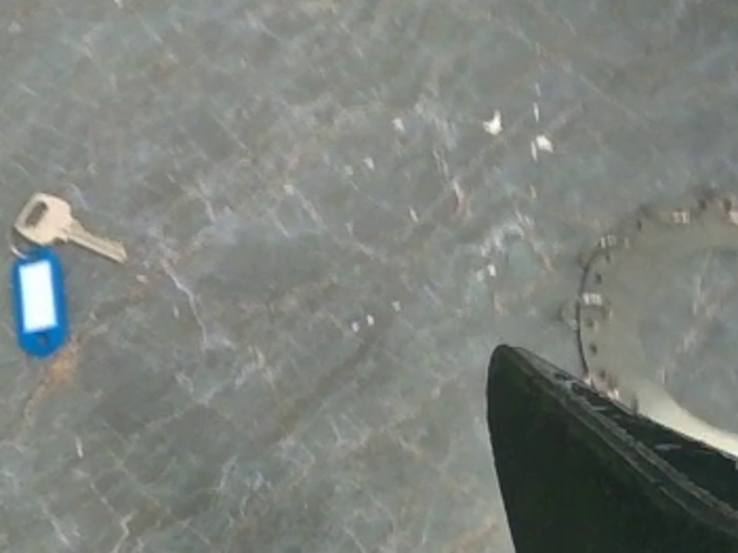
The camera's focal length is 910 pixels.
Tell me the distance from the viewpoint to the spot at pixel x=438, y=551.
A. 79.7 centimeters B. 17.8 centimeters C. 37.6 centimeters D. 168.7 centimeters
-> C.
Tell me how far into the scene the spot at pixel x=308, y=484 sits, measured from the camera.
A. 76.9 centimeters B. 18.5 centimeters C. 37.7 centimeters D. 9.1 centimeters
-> C.
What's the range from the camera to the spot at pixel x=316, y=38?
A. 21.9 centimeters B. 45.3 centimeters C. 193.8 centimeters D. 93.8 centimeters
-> B.
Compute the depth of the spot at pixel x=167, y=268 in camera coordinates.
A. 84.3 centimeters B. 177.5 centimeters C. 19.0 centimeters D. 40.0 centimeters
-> D.
